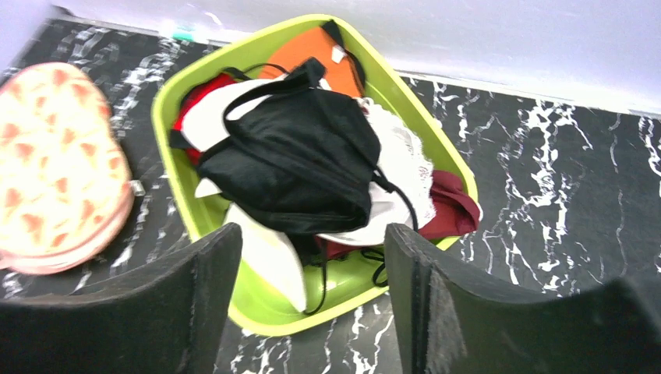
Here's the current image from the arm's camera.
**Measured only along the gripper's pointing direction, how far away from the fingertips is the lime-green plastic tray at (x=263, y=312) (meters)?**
0.04

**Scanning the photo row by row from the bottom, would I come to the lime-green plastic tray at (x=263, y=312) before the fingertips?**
yes

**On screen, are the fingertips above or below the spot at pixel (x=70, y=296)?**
above

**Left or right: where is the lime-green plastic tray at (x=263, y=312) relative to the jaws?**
left

